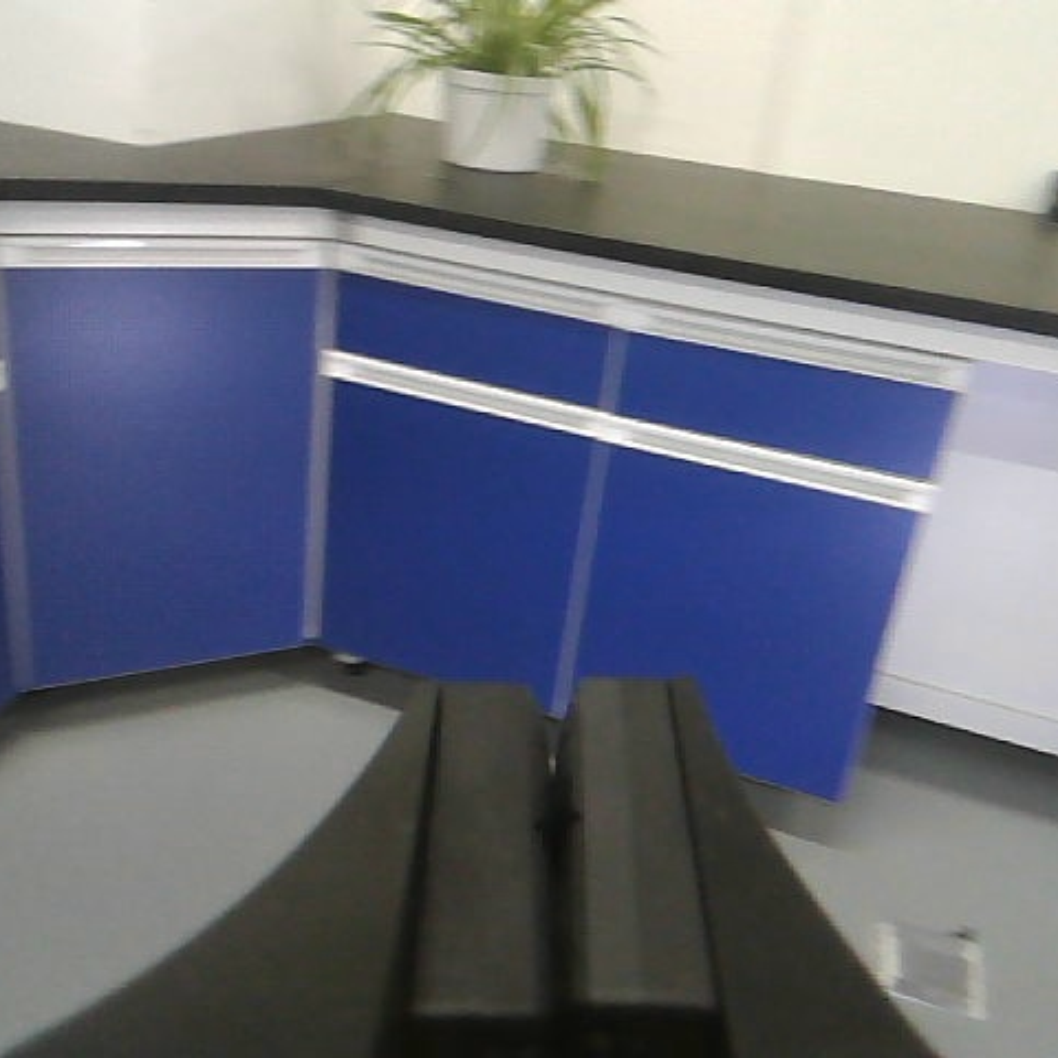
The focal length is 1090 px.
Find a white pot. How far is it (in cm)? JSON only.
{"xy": [497, 113], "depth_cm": 155.1}
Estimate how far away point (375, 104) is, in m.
1.93
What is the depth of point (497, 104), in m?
1.54
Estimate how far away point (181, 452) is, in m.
1.45
